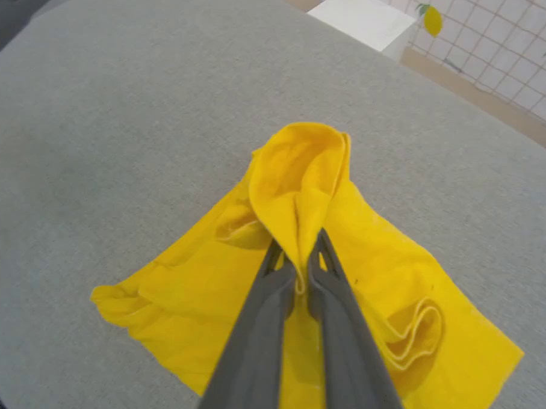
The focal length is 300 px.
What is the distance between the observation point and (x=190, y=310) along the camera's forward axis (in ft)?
0.661

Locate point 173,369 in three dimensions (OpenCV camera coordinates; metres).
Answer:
(-0.065, 0.109, 0.198)

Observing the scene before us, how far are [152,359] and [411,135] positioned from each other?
29.2cm

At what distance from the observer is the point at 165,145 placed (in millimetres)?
278

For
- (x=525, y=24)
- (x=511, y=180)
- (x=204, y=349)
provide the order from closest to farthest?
(x=204, y=349)
(x=511, y=180)
(x=525, y=24)

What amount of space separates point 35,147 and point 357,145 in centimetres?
30.7

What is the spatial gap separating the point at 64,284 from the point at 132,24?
12.30 inches

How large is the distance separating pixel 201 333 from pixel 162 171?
5.60 inches

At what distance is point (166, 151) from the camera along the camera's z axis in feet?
0.903

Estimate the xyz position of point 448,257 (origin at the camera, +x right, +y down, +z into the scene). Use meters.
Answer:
(0.140, 0.043, 0.228)

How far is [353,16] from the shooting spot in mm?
730

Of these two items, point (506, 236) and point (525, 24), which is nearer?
point (506, 236)

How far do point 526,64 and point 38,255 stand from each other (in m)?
0.914

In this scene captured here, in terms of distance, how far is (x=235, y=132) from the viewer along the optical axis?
0.284m

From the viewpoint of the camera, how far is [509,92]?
2.227 ft

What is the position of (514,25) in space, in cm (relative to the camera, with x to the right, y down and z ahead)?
(51.5, -38.3, 58.4)

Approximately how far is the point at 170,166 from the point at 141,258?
8.4 centimetres

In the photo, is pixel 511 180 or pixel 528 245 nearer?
pixel 528 245

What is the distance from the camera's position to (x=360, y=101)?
0.305 meters

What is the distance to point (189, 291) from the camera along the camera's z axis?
0.679ft

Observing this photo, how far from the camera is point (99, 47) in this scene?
0.348m

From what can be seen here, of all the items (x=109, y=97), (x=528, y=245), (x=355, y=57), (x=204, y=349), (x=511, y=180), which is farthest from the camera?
(x=355, y=57)

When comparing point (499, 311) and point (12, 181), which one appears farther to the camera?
point (12, 181)
